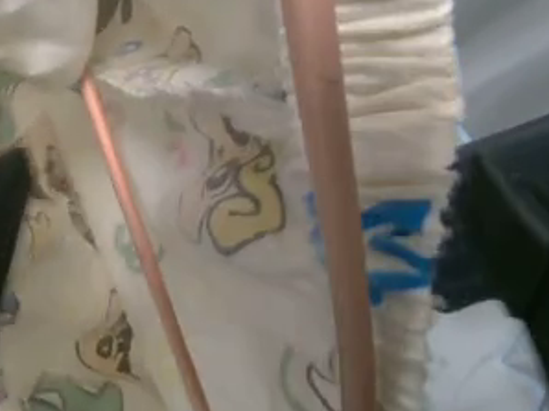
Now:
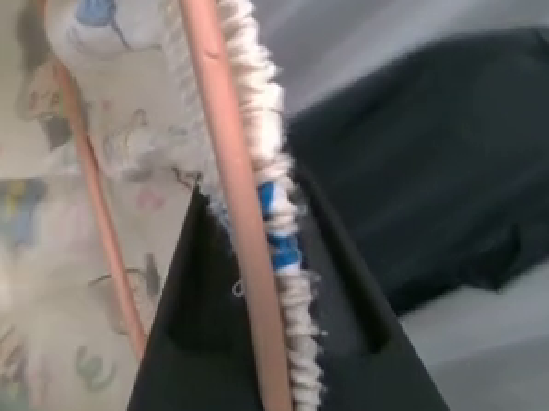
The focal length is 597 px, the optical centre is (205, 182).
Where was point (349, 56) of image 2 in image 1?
out of view
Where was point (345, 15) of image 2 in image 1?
out of view
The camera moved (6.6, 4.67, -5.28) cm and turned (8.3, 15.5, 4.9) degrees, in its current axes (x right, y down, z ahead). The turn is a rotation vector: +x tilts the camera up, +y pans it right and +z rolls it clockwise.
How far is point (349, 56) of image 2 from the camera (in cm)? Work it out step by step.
Same point in image 1: out of view, so can't triangulate
Depth ≈ 134.0 cm
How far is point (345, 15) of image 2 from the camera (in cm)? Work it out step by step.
Same point in image 1: out of view, so can't triangulate
Depth ≈ 132.4 cm
